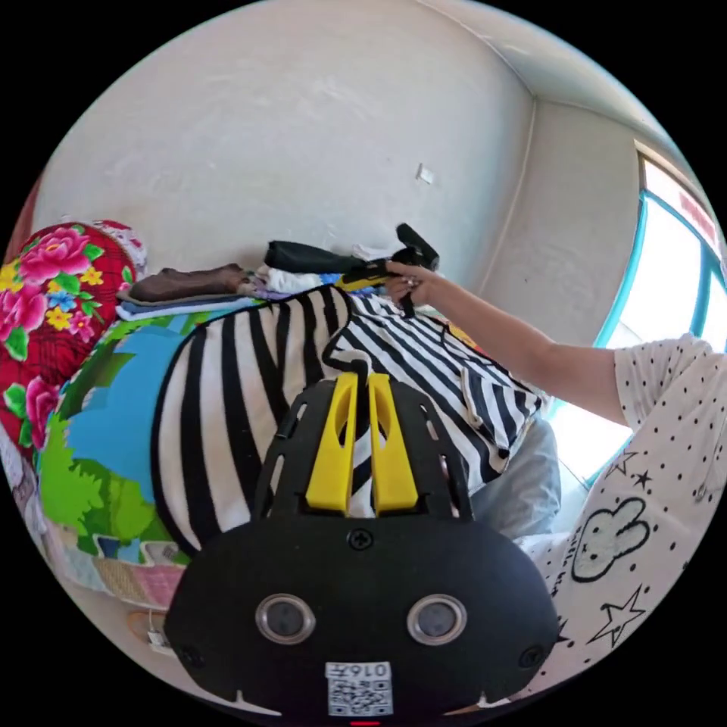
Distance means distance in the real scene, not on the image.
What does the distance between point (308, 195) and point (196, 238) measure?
2.059ft

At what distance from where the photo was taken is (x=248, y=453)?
0.915ft

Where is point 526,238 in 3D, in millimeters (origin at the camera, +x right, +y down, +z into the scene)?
(1688, -1398, 1604)

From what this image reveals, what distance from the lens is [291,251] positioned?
773mm

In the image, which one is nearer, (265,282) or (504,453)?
(504,453)

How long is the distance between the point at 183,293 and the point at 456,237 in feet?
6.293

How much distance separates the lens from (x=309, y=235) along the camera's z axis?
105.0 cm

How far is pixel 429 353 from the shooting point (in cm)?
69.5

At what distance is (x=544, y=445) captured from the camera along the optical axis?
52.2cm

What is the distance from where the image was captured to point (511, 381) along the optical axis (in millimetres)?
678

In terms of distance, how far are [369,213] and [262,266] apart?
76.5 centimetres

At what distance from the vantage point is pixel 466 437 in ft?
1.352

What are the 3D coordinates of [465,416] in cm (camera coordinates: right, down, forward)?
(23.3, 10.7, 46.5)

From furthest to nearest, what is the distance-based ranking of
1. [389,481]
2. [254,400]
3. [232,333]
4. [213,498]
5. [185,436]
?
[232,333], [254,400], [185,436], [213,498], [389,481]

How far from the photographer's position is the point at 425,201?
1.186 meters

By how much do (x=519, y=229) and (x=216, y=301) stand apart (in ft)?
8.882

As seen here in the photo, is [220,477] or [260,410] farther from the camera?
[260,410]

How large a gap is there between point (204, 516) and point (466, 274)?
238.5 cm

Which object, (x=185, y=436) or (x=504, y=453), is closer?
(x=185, y=436)

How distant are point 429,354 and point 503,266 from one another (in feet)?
6.806

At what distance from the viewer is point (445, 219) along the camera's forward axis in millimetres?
1358

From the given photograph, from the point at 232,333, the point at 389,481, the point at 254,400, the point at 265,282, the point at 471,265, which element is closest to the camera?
the point at 389,481

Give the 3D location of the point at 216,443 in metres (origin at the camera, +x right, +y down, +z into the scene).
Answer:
(-0.232, 0.112, 0.273)
